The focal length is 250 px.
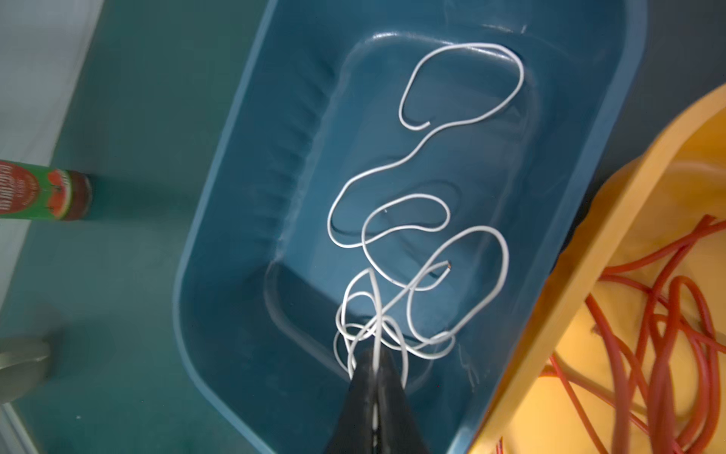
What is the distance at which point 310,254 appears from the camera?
0.197 m

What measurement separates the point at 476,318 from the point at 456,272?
1.17 inches

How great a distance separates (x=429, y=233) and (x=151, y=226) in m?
0.281

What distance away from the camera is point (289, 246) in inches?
7.92

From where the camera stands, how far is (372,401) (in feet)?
0.221

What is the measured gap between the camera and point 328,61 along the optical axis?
0.551ft

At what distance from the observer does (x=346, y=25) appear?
0.546 feet

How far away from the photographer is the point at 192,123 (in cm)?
25.3

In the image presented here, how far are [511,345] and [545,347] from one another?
0.037 ft

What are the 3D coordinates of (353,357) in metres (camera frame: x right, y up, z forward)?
(-0.010, -0.088, 0.176)

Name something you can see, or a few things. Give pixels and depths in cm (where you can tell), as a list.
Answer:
- white cable [377,310]
- blue bin [219,196]: 14.6 cm

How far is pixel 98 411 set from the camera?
0.270m

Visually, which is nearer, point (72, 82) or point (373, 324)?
point (373, 324)

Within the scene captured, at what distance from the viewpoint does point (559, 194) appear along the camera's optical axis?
0.334 feet

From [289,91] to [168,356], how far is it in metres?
0.258

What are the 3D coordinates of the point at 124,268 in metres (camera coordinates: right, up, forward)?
(-0.262, -0.047, 0.271)

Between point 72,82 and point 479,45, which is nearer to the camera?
point 479,45

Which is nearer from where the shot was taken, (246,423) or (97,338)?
(246,423)
